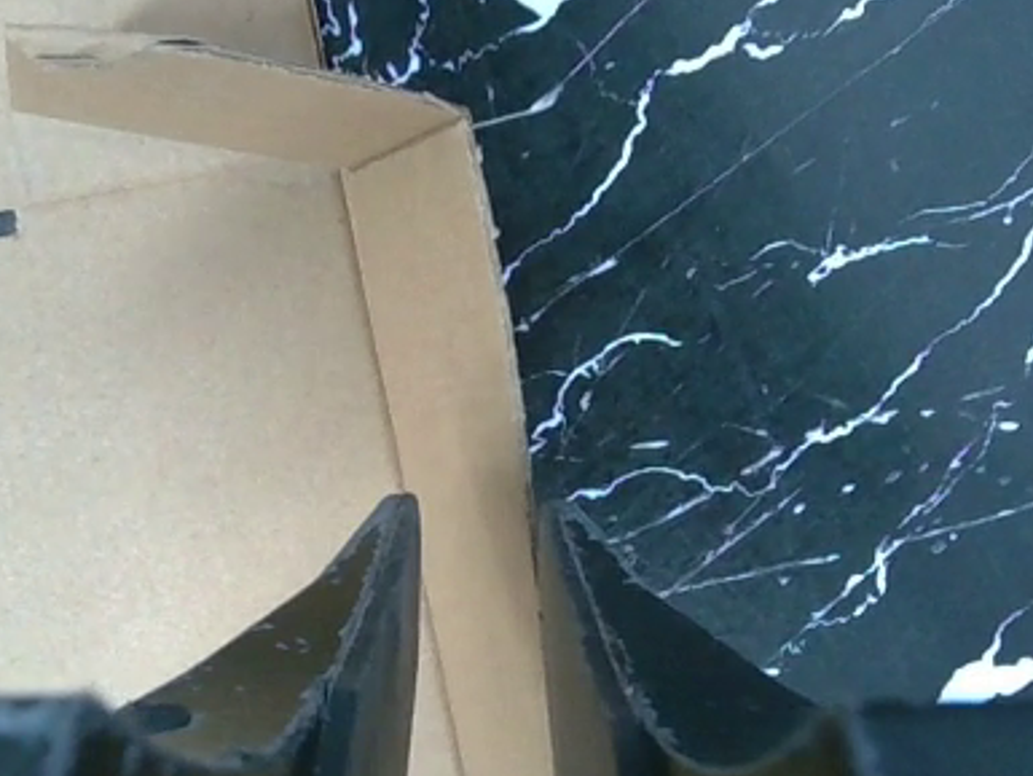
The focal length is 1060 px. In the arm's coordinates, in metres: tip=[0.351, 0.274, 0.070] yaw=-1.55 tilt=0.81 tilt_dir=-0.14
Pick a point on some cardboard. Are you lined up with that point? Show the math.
Cardboard: pixel (38, 457)
Going straight down, the gripper lands at: (451, 486)
Error right in the image ≈ -0.072 m
Error up in the image ≈ 0.003 m
Image right, in the arm's axes = (cos(yaw), sin(yaw)) = (cos(-1.55), sin(-1.55)) = (0.021, -1.000)
Image up, in the arm's axes = (-sin(yaw), cos(yaw)) = (1.000, 0.021)
Move = error right * image right + error up * image up = -0.072 * (0.021, -1.000) + 0.003 * (1.000, 0.021) = (0.001, 0.072) m
New position = tip + move = (0.351, 0.274) + (0.001, 0.072) = (0.352, 0.346) m
Length of the move = sqrt(0.001^2 + 0.072^2) = 0.072 m
Lined up (within 0.02 m)? 0.072 >= 0.02, so no
